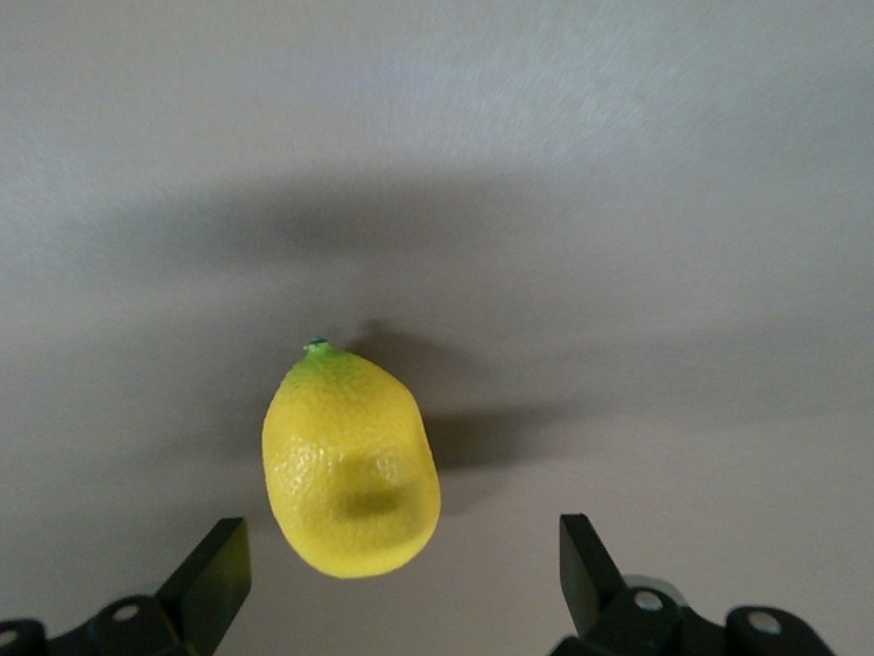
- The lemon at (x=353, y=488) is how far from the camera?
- 175 mm.
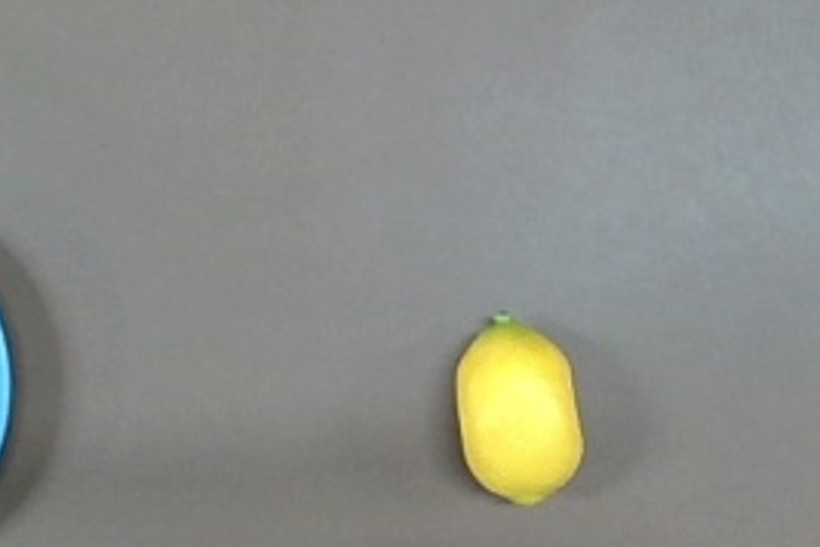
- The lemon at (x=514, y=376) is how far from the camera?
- 561 mm.
